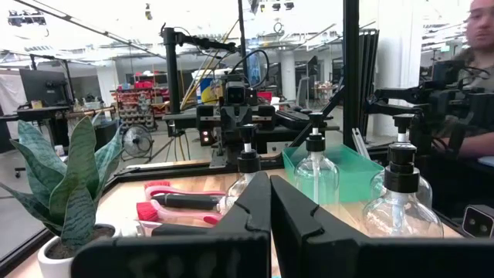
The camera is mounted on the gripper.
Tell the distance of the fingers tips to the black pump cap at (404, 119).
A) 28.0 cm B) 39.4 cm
A)
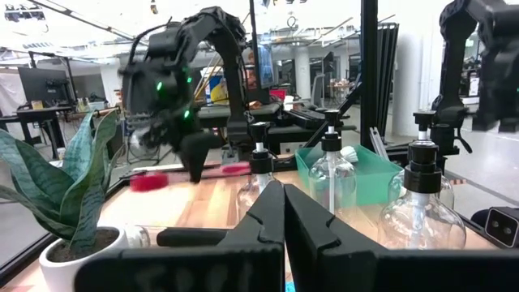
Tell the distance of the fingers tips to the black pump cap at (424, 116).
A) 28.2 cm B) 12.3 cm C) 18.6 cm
A)
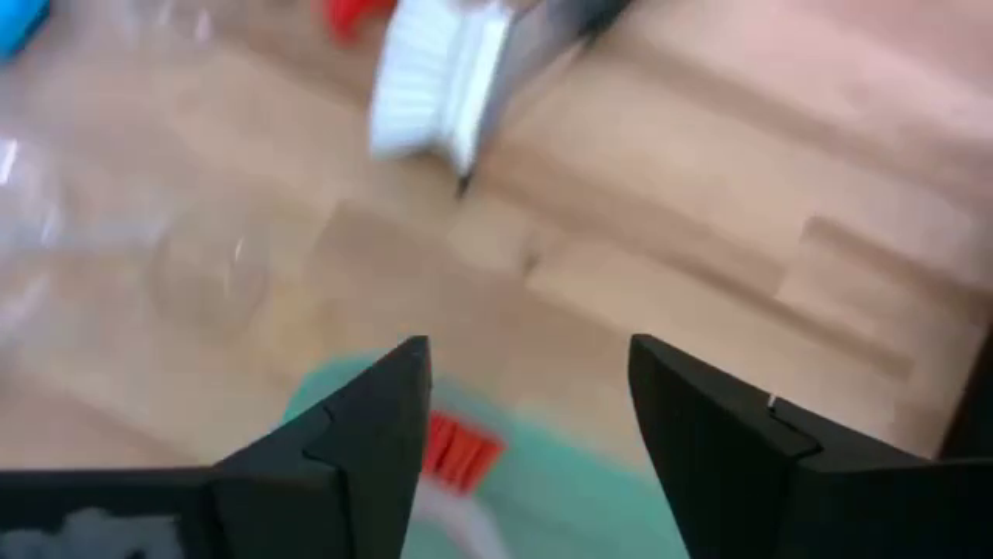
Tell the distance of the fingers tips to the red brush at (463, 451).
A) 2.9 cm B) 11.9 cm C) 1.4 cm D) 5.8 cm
B)
